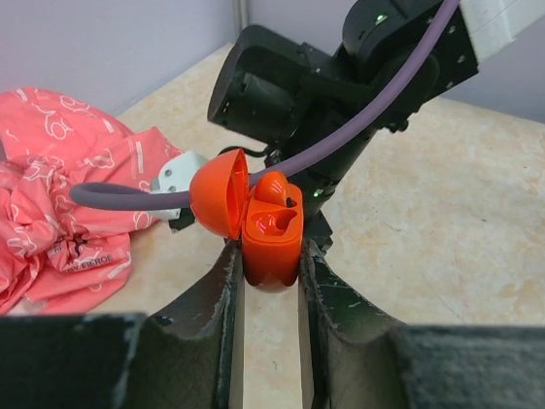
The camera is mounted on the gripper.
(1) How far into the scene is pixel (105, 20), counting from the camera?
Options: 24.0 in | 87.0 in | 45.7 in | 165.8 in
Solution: 24.0 in
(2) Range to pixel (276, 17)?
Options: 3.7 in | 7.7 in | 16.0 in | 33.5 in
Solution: 33.5 in
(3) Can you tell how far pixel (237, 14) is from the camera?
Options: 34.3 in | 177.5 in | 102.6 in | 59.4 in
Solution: 34.3 in
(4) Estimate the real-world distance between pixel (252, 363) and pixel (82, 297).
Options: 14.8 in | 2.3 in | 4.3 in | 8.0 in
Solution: 8.0 in
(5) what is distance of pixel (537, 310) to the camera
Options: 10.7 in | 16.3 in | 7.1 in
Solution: 16.3 in
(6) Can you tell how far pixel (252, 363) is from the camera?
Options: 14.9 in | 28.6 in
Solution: 14.9 in
